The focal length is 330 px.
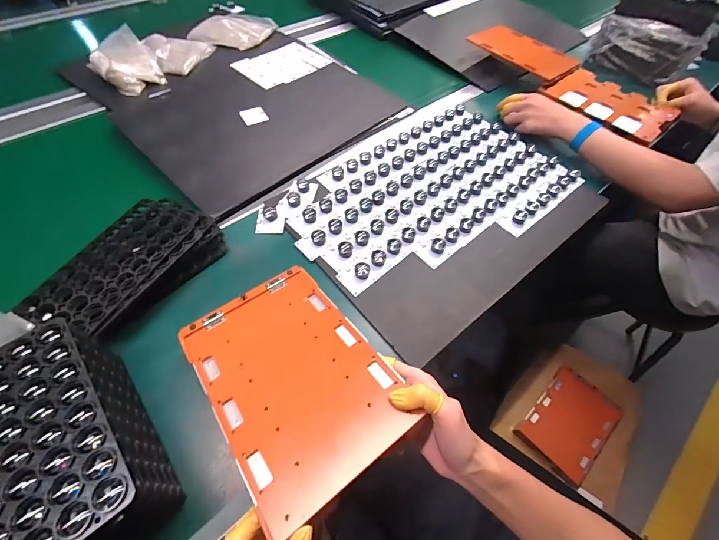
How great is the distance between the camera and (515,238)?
0.530 meters

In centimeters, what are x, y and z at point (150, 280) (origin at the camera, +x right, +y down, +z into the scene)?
(-26.1, 1.3, 41.7)

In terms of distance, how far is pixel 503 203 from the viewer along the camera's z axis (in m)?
0.563

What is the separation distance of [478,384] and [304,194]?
68.7cm

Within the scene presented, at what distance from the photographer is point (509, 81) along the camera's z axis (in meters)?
0.836

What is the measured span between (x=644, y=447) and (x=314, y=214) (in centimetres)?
134.3

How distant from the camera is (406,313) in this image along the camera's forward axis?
0.457 metres

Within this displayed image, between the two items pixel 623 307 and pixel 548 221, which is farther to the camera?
pixel 623 307

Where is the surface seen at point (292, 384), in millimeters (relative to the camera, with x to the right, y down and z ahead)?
(-68, 115, 337)

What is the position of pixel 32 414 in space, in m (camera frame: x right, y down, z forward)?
(-0.271, 0.120, 0.277)

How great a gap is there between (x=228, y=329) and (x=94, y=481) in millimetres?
170

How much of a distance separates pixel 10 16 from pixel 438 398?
1437mm

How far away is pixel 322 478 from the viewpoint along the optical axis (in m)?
0.286

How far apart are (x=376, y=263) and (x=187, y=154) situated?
40.8 centimetres

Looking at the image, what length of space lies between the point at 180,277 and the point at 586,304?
97.3 centimetres

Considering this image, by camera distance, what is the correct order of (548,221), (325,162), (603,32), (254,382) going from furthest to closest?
(603,32)
(325,162)
(548,221)
(254,382)

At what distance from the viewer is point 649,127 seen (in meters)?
0.678

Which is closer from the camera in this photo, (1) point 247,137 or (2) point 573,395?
(1) point 247,137

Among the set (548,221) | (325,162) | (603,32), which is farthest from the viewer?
(603,32)

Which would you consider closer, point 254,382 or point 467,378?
point 254,382

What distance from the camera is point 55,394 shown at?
0.946ft

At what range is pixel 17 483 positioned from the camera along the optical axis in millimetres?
251

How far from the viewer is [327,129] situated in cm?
66.6
